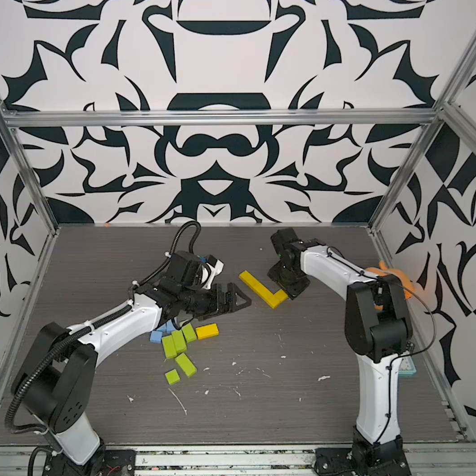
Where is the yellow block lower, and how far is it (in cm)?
(203, 332), 95.7 cm
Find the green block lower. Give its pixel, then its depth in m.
(182, 361), 0.902 m
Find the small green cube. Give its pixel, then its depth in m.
(172, 375), 0.880 m
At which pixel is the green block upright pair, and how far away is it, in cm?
(173, 344), 93.1 cm
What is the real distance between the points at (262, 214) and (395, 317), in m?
0.726
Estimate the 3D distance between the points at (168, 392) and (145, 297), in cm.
35.2
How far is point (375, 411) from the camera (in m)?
0.629
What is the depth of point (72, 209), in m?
1.209
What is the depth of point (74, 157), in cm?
105.5
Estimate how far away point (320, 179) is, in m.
1.140
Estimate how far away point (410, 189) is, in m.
1.089
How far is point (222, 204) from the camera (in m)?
1.207
